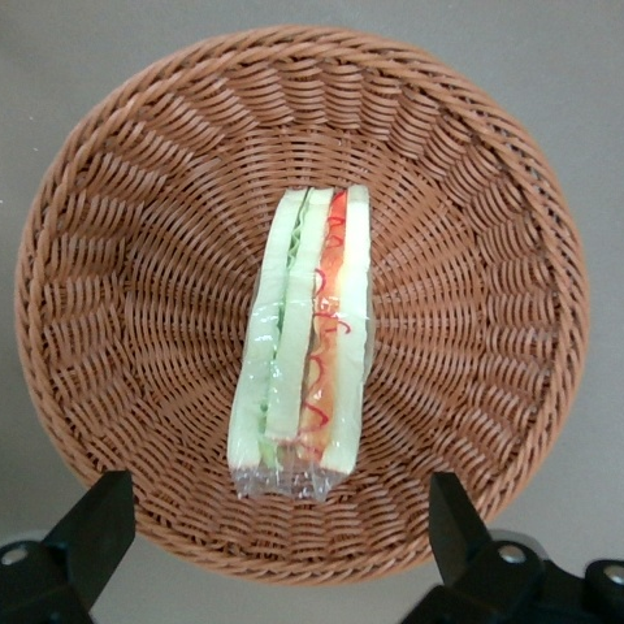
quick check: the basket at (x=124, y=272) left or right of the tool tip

Left, judging by the image.

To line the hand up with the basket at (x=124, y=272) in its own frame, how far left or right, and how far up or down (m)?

It's 0.104 meters to the left and 0.057 meters up.

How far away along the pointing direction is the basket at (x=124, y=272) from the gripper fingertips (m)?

Looks like 0.143 meters.

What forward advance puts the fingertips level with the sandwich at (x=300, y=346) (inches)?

That'd be 2.0 inches.

